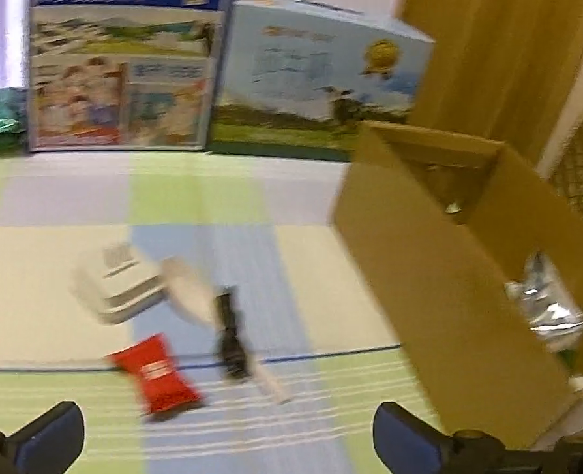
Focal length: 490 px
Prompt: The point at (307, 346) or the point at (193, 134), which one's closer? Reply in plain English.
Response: Pretty sure it's the point at (307, 346).

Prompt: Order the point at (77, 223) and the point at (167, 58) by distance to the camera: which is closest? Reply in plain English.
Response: The point at (77, 223), I think.

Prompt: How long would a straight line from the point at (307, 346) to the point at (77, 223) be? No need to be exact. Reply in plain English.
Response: Best guess: 0.25m.

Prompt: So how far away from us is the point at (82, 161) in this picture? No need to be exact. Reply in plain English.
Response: Roughly 0.54m.

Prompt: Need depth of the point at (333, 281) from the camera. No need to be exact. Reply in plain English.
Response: Its depth is about 0.48m.

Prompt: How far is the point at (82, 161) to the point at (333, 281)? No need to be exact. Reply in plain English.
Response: The distance is about 0.33m.

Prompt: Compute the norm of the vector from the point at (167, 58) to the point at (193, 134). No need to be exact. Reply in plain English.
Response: approx 0.11m

